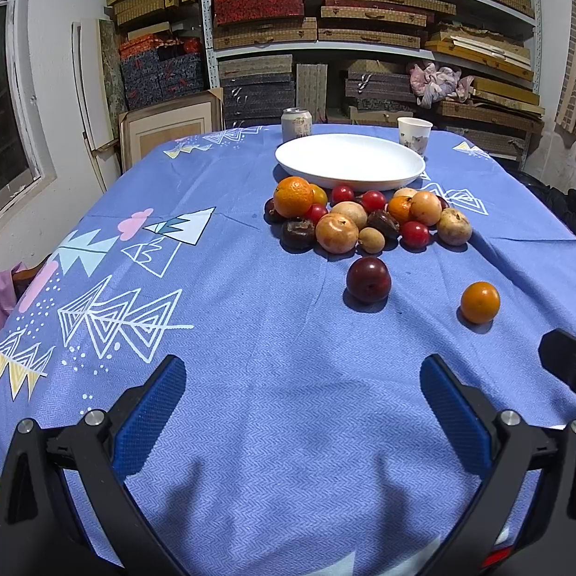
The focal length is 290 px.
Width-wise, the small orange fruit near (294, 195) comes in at 4.9 centimetres.
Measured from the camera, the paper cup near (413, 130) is 47.0 centimetres away.
